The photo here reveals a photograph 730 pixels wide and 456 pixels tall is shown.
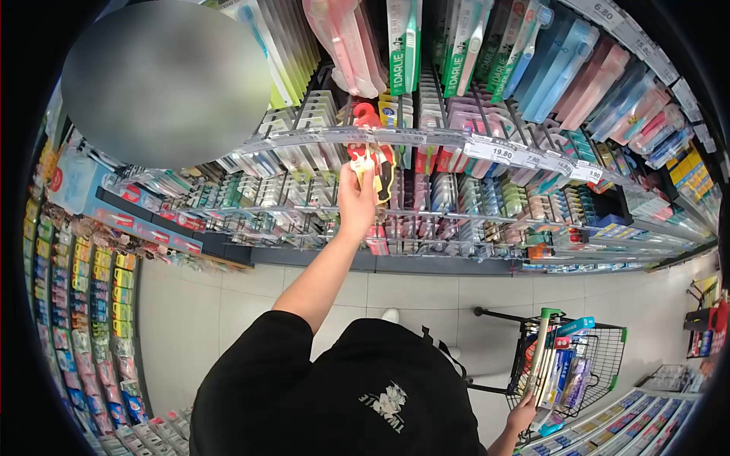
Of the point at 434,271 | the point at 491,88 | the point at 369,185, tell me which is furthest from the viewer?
the point at 434,271

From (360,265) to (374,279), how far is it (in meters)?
0.18

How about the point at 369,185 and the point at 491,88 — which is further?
the point at 369,185

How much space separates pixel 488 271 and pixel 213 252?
5.744 ft

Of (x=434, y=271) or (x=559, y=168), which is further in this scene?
(x=434, y=271)

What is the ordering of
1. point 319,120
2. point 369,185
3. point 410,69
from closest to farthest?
point 410,69 → point 319,120 → point 369,185

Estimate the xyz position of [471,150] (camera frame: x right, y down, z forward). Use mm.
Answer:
(131, -126, 310)

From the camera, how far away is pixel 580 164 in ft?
0.92

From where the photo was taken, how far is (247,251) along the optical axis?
4.655 feet

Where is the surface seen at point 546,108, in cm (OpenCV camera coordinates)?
(26.0, -20.3, 25.9)

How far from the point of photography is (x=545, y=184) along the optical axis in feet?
1.59

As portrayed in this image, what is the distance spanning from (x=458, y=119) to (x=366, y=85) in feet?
0.60

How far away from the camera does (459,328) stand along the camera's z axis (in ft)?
4.65

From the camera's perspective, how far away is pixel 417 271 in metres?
1.48

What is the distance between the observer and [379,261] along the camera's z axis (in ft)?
4.69

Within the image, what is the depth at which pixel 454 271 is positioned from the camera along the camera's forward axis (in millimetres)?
1456

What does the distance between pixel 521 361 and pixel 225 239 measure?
178.8 cm

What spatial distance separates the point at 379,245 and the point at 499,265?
88.3 centimetres

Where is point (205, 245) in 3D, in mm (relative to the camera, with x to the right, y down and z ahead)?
(-1010, 52, 1051)

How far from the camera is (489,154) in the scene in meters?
0.31

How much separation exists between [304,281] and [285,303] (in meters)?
0.06

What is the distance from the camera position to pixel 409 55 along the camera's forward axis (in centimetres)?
22.4

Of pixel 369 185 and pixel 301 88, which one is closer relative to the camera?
pixel 301 88
